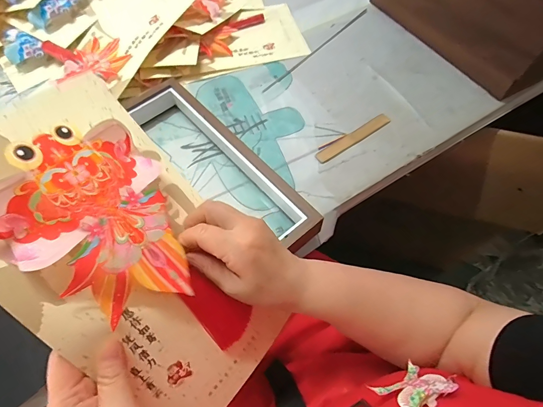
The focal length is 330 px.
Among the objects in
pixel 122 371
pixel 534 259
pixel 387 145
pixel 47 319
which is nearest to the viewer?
pixel 47 319

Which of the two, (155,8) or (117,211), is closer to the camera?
(117,211)

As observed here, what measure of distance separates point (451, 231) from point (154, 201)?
1.060 m

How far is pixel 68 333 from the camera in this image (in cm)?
21.9

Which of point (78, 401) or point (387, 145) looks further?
point (387, 145)

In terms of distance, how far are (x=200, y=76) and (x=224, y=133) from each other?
7.26 inches

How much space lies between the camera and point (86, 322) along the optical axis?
0.742 feet

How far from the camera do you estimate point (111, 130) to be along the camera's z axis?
0.871 ft

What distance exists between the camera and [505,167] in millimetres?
631

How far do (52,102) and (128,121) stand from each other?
0.060 m

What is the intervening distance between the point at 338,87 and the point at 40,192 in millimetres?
499

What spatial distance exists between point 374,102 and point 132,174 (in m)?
0.440

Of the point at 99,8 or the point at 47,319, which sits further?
the point at 99,8

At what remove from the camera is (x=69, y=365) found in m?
0.220

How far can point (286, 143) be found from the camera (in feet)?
1.691

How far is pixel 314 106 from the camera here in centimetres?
56.1

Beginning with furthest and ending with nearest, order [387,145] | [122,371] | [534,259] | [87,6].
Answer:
[534,259] > [87,6] > [387,145] > [122,371]

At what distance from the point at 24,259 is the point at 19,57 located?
2.077 feet

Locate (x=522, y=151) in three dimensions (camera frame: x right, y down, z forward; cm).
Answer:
(43.5, -9.0, 59.3)

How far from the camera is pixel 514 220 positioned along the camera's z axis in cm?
70.4

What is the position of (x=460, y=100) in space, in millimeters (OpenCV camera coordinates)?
(313, -171, 562)

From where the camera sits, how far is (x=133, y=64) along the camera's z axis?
22.26 inches

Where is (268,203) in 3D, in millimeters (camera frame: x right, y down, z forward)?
(-5, 0, 460)
